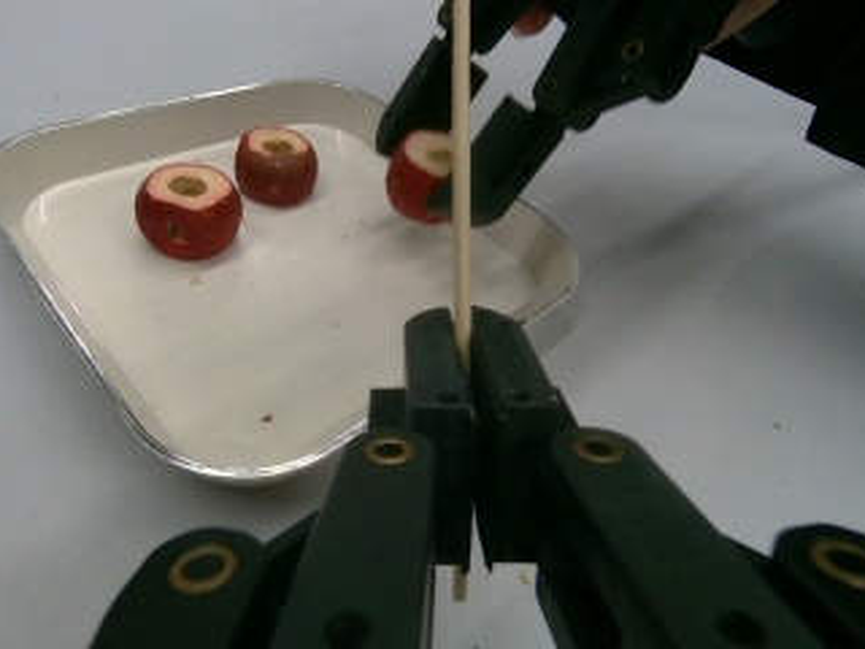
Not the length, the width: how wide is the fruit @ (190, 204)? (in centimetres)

about 3.0 centimetres

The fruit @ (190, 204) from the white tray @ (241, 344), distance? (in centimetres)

about 4.5 centimetres

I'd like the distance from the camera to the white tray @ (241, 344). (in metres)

about 0.166 metres

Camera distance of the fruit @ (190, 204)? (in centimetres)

about 17.2 centimetres

